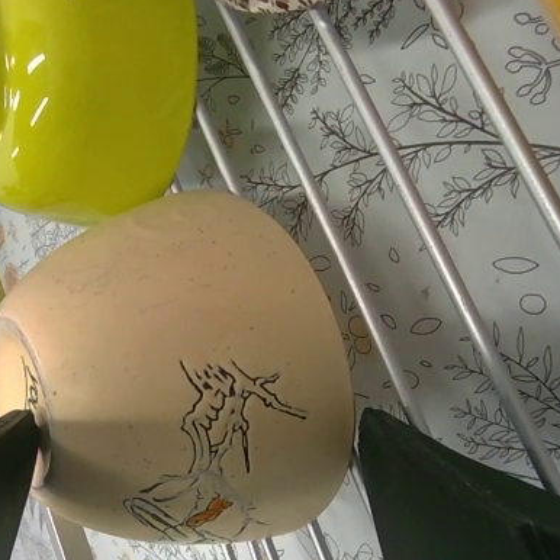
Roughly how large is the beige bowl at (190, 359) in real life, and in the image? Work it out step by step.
Physical span ≈ 9.2 cm
Opposite edges: (106, 222), (237, 542)
Span in the image = √((237 - 106)² + (542 - 222)²) = 346 px
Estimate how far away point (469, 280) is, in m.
0.159
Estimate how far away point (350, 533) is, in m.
0.213
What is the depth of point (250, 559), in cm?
26.5
